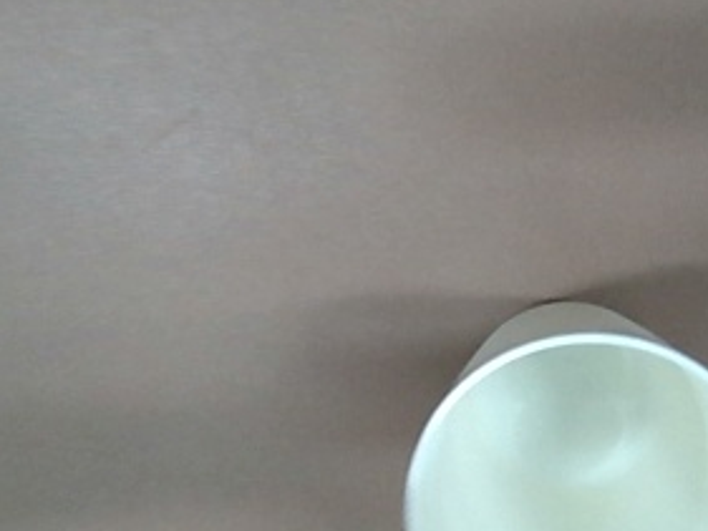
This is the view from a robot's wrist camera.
What depth does the camera see the spot at pixel <464, 21> at?
261 mm.
Find the distance between the spot at pixel <563, 159> and the spot at pixel <464, 21>.
46 mm.
More than 500 mm between the camera and the spot at pixel <351, 164>? Write 1 for yes and 0 for no.
0
So how far away from us is the spot at pixel <603, 381> in this picture?
267 mm.
The spot at pixel <379, 285> — depth?
276 mm.
Camera distance of the spot at pixel <3, 383>?
297 mm.
How long would a straight line from the spot at pixel <429, 86> to the spot at pixel <3, 383> be?
150 mm.
